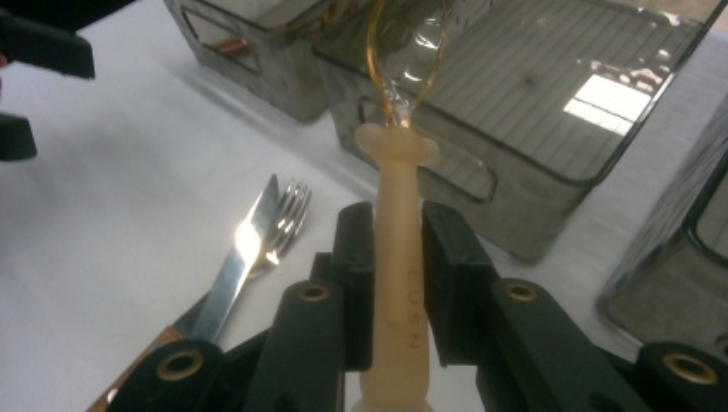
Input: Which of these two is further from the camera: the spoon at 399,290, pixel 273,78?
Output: pixel 273,78
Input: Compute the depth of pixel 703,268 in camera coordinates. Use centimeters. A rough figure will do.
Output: Maybe 12 cm.
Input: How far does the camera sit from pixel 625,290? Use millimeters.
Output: It's 158 mm away.
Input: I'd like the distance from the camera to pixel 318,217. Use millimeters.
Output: 232 mm or so.
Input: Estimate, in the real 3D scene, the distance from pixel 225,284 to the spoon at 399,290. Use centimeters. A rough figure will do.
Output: Looks like 15 cm.
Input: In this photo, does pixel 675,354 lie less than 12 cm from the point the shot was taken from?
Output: yes
